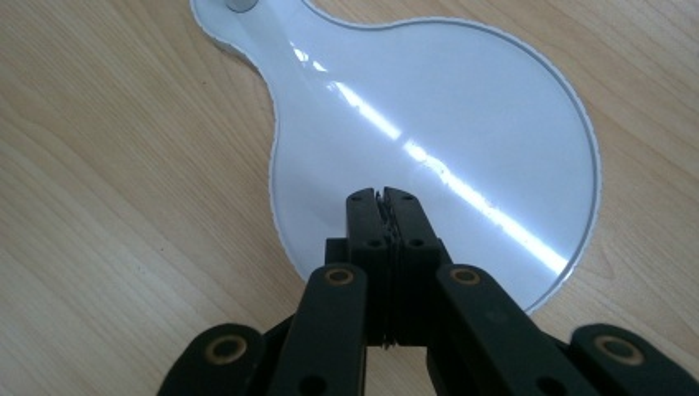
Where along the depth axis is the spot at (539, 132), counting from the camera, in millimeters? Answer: 185
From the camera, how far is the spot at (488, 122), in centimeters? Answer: 18.8
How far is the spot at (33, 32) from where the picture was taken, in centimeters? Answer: 22.1
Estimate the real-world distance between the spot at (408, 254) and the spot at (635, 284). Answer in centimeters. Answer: 17.9
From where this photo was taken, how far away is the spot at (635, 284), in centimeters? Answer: 18.9
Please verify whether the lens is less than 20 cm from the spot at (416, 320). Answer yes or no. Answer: Yes.
